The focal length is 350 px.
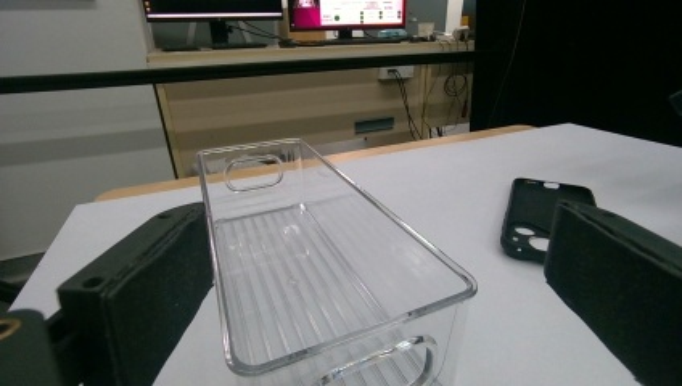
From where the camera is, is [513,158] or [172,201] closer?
[172,201]

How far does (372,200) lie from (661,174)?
0.435 meters

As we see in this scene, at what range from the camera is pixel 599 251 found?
2.82 inches

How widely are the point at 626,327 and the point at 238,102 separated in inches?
57.80

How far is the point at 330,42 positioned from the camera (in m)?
1.669

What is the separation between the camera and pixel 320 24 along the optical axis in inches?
69.01

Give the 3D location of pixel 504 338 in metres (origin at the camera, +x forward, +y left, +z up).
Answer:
(0.211, -0.099, -0.089)

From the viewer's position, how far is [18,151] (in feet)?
3.758

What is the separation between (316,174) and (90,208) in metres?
0.272

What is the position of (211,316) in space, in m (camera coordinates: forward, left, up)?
(0.235, 0.088, -0.084)

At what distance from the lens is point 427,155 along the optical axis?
0.521 metres

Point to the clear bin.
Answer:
(322, 266)

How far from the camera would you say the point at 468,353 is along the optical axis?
0.203 metres

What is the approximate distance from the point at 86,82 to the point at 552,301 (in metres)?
1.126

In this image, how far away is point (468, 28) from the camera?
1784 mm

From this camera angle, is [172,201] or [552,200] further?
[172,201]

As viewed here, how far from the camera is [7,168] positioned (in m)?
1.148

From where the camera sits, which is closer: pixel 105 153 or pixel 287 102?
pixel 105 153
